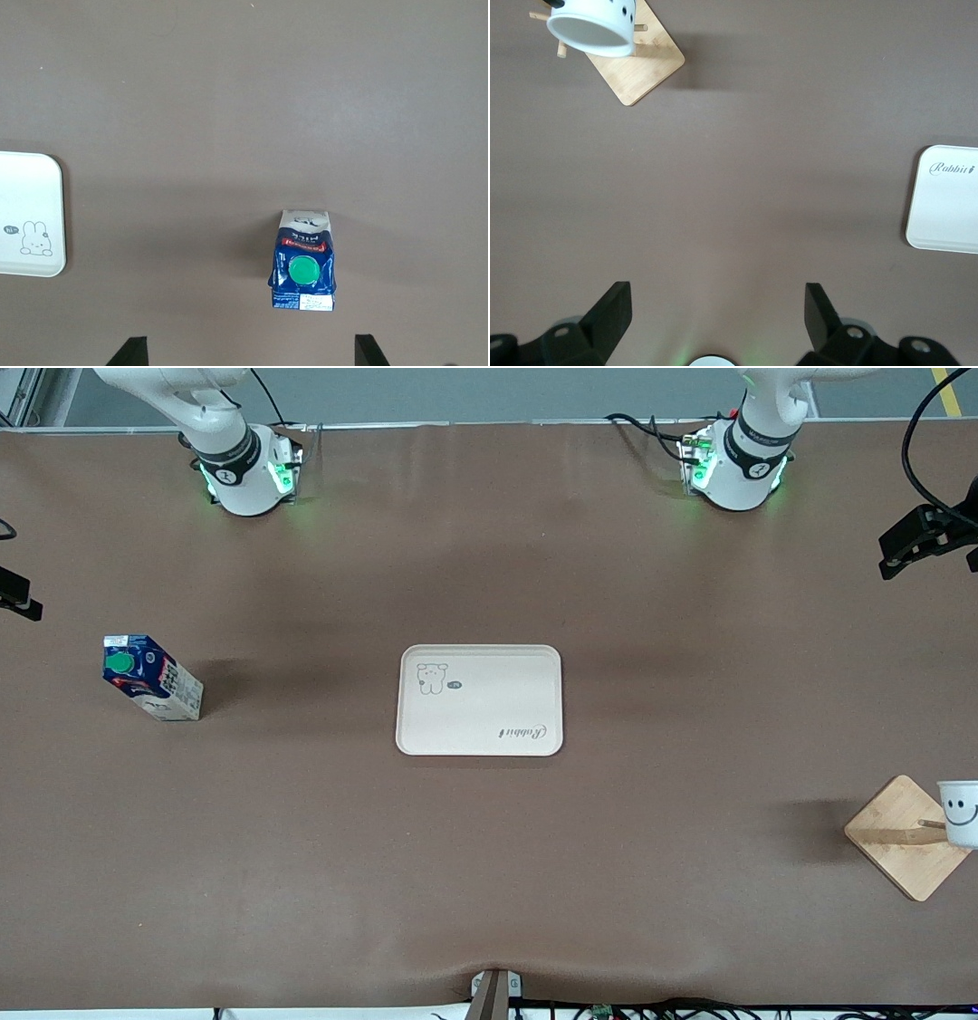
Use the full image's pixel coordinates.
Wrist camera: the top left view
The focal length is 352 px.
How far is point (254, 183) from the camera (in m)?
0.587
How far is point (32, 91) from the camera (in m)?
0.581
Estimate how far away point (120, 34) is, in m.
0.556
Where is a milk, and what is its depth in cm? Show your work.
Location: (303, 263)
Edges: (274, 260), (333, 260)
Size in the image = 333 − 274 = 59 px
Physical size ≈ 6.8 cm
Distance from the camera = focal length × physical size / size in the image = 352 × 6.8 / 59 = 40.6 cm
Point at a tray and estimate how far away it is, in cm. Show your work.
Location: (19, 213)
Edges: (24, 153), (24, 275)
Size in the image = 275 − 153 = 122 px
Physical size ≈ 22.0 cm
Distance from the camera = focal length × physical size / size in the image = 352 × 22.0 / 122 = 63.5 cm
